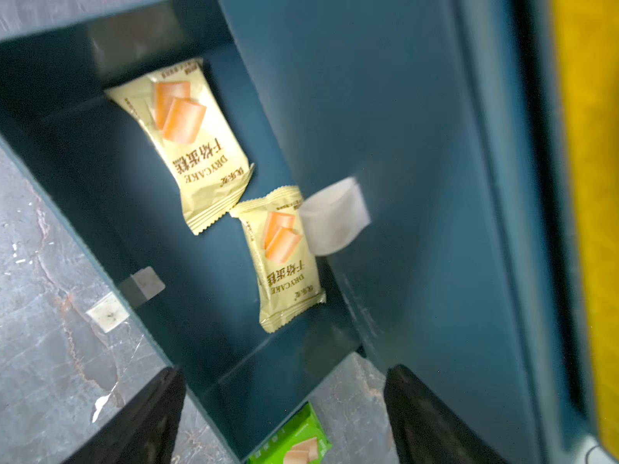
1. Distance of the point at x=36, y=253 from the lens? Use mm. Number only.
125
2. What's the range from the camera to the point at x=235, y=281? Use mm. Number only.
178
3. In this picture, how far from the camera is the point at x=58, y=333? Use mm. Number only.
133
4. Report the depth difference of the point at x=433, y=367 with respect to the point at x=449, y=95. Use mm. Number only.
46
5. Camera distance of the point at x=34, y=92? Use mm. Number only.
101
